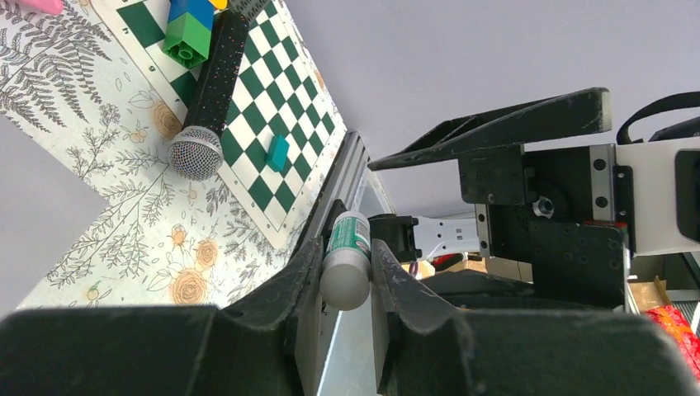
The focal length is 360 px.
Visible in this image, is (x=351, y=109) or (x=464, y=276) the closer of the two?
(x=464, y=276)

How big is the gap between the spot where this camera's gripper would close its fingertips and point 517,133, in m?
0.11

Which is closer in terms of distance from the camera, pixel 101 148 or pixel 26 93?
pixel 26 93

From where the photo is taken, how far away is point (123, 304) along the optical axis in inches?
11.41

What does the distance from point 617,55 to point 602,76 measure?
1.48 inches

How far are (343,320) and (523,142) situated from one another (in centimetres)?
48.5

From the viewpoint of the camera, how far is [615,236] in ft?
0.58

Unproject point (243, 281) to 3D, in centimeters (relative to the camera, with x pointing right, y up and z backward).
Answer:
(-12.7, -9.3, -41.4)

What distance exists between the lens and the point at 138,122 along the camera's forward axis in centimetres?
33.0

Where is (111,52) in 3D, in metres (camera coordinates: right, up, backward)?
(-0.217, 0.135, -0.318)

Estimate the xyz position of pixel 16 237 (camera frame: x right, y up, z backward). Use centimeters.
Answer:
(-22.5, -2.4, -23.6)

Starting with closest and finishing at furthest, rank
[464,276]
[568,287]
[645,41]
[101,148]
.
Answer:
1. [568,287]
2. [464,276]
3. [101,148]
4. [645,41]

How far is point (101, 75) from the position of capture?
0.31 metres

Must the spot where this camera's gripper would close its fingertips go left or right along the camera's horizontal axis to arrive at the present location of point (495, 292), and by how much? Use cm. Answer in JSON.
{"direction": "right", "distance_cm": 8.6}

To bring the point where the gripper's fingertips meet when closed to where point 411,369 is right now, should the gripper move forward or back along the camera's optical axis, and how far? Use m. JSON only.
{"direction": "back", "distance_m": 0.092}

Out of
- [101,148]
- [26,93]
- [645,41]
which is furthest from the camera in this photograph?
[645,41]

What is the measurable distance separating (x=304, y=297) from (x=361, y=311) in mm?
603

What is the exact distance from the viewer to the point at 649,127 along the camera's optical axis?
0.64 meters

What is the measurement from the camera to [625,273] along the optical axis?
0.18 m

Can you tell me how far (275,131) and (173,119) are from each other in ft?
0.56

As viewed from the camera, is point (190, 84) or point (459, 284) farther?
point (190, 84)

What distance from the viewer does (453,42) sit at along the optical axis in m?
0.64

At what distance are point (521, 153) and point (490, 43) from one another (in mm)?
509

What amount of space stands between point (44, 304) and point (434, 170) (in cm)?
73.4

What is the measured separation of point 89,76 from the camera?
297 mm

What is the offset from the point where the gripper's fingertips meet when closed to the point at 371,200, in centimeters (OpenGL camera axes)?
(4.6, 2.3, -65.1)

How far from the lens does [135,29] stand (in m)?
0.34
